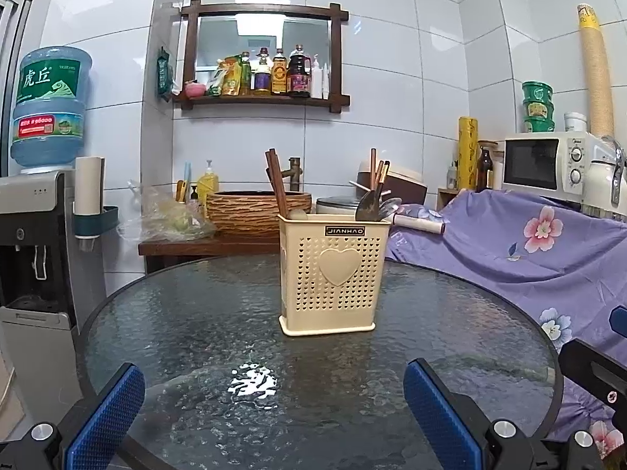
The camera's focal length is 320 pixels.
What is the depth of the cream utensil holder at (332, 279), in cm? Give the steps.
Physical size ≈ 13.8 cm
Edges: (280, 275), (381, 274)
Apparent size = √((381 - 280)² + (275 - 274)²) = 101 px
Depth = focal length · physical size / apparent size = 320 · 13.8 / 101 = 43.7 cm
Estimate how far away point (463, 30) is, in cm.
119.9
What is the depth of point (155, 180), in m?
1.151
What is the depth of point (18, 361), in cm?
83.7
